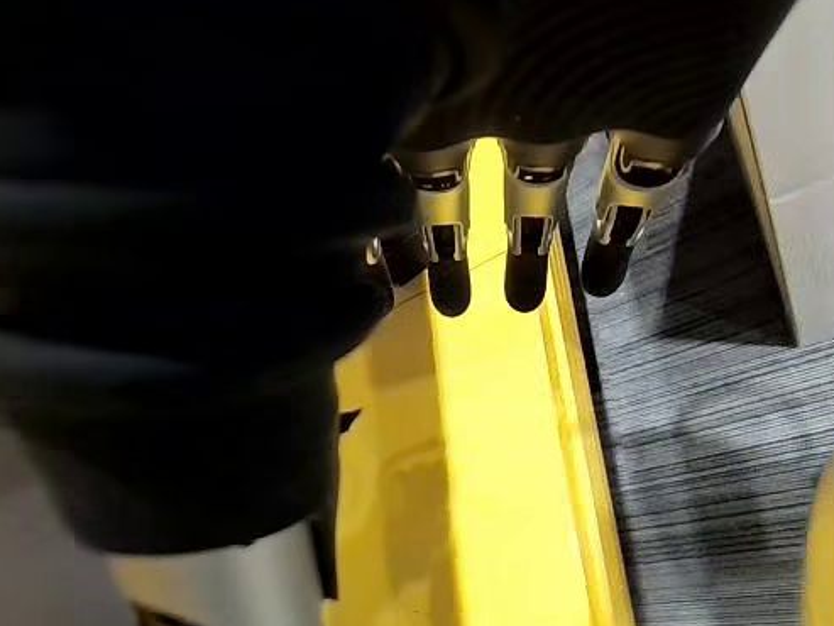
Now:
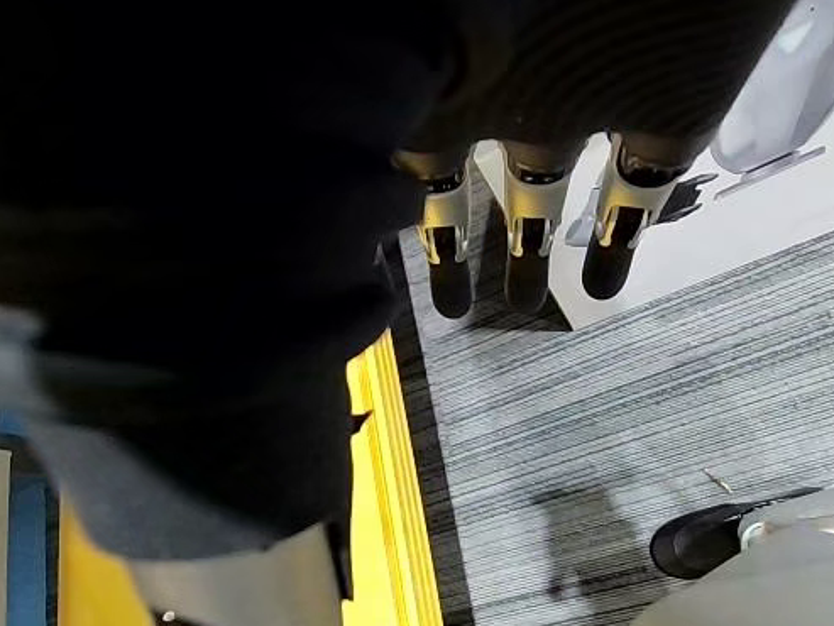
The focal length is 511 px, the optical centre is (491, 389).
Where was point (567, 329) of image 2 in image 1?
[790, 344]
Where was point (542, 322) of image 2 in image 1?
[754, 333]
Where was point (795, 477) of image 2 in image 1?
out of view
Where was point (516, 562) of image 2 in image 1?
[712, 613]
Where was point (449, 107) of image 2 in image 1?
on the gripper
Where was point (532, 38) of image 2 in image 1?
on the gripper
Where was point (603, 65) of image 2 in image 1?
on the gripper
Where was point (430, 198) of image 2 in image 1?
on the gripper
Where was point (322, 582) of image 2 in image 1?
on the gripper
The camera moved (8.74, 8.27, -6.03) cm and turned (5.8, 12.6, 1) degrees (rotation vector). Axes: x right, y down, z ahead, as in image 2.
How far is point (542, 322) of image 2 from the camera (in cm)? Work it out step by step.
Match in image 1: (754, 333)
Lens distortion: small
Corrected for the turn = (754, 333) rotated by (-5.8, -12.6, -1) degrees = (623, 384)
Disparity in x = 623 - 542 = 81 px
Pixels from centre = 623 - 491 = 132 px
Depth = (focal length * move right - pixels from centre * move ahead) / disparity = (511 * 8.74 - 132 * (-6.03)) / 81 = (4466.14 - (-795.96)) / 81 = 5262.1 / 81 = 65.0 cm
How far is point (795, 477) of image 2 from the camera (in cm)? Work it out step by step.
Match in image 1: out of view, so can't triangulate
Estimated depth ~ 51.7 cm
